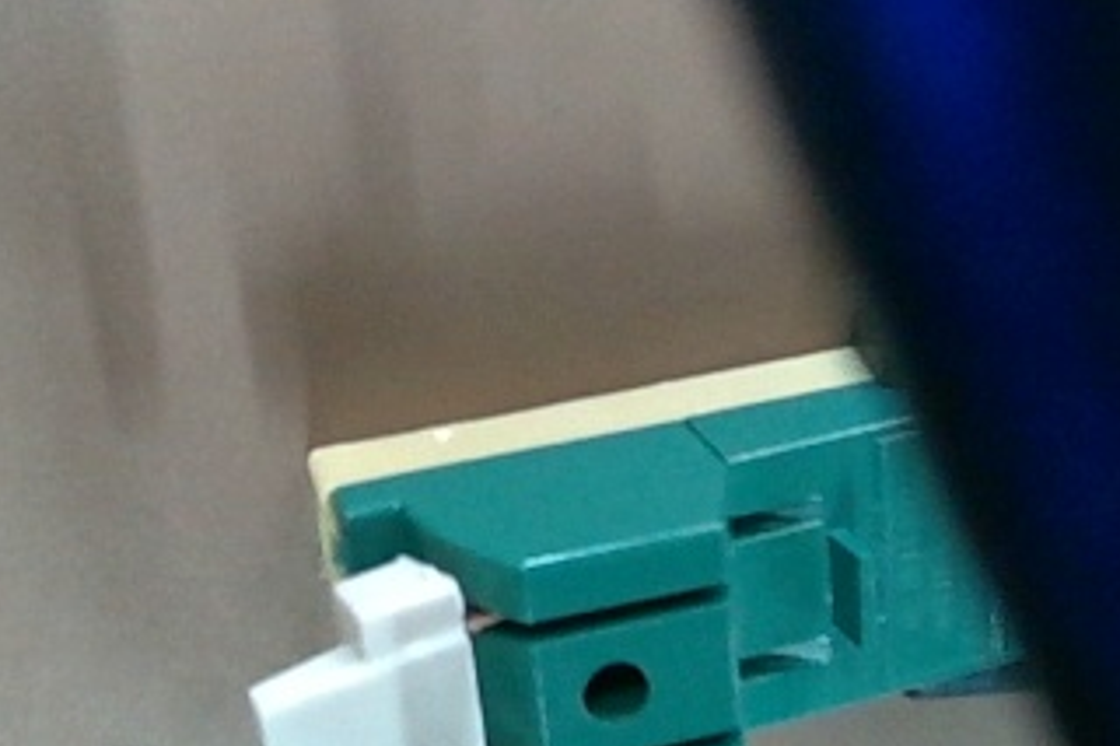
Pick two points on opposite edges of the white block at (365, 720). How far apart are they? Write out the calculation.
Real span ≈ 2.6 cm
Edge pixels: (261, 740), (478, 699)
Apparent span = √((478 - 261)² + (740 - 699)²) = 221 px
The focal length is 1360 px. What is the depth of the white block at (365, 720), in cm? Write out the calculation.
Distance from the camera = focal length · real span / apparent span = 1360 · 2.6 / 221 = 16.0 cm
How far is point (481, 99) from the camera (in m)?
0.192
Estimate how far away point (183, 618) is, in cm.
20.6
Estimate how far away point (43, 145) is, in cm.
18.5
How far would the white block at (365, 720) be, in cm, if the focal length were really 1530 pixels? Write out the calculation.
Distance from the camera = focal length · real span / apparent span = 1530 · 2.6 / 221 = 18.0 cm
